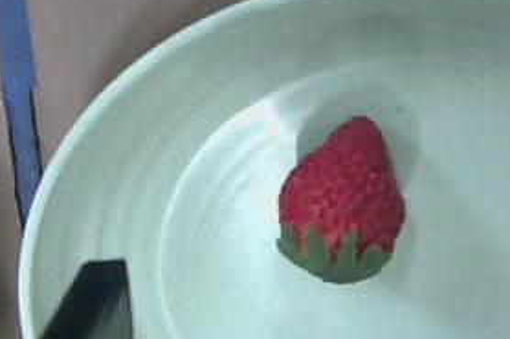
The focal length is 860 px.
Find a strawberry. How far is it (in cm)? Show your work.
Position in the image: (342, 209)
Opposite edges: (293, 261), (392, 163)
Apparent span = sqrt((392 - 293)^2 + (261 - 163)^2) = 139 px
True span: about 3.3 cm
Depth = focal length * true span / apparent span = 860 * 3.3 / 139 = 20.4 cm
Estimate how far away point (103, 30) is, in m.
0.212
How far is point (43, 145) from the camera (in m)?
0.228
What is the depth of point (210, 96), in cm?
20.3
